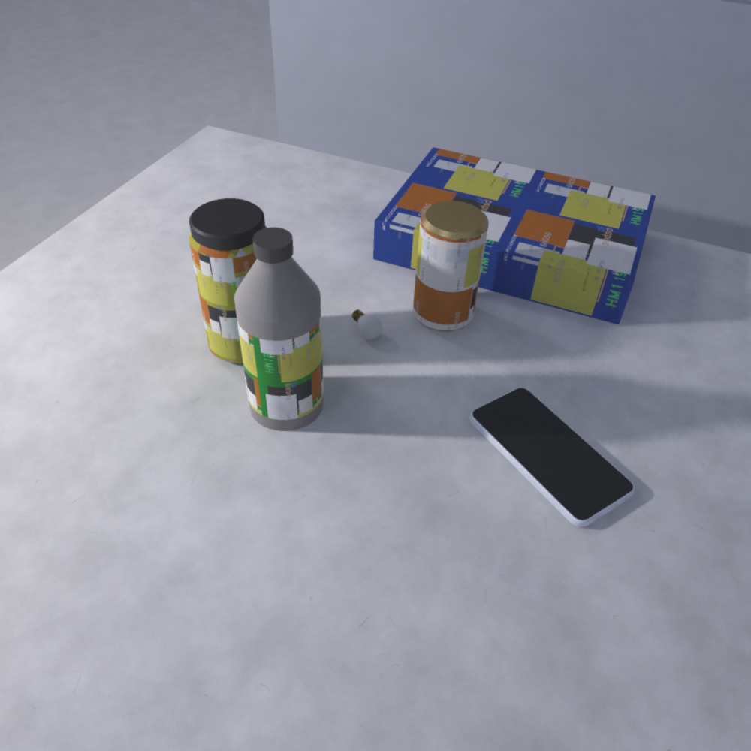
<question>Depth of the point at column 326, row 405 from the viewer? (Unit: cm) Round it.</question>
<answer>The camera is 66 cm from the point at column 326, row 405.</answer>
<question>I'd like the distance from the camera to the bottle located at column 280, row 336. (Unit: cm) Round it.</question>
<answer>The camera is 55 cm from the bottle located at column 280, row 336.</answer>
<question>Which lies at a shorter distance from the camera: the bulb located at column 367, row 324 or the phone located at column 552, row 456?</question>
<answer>The phone, by the look of it.</answer>
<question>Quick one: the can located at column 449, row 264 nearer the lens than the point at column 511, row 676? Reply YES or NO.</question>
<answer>NO</answer>
